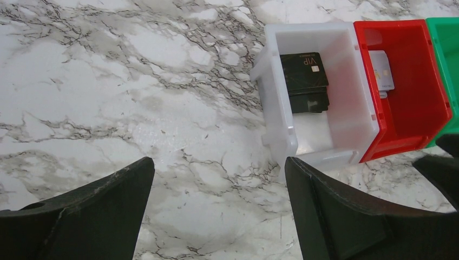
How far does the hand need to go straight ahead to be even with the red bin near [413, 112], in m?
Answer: about 0.162 meters
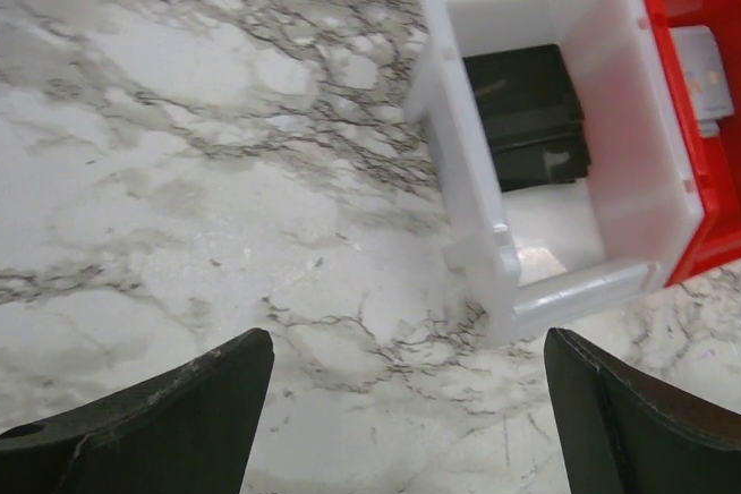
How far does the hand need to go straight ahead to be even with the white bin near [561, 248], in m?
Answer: about 0.138 meters
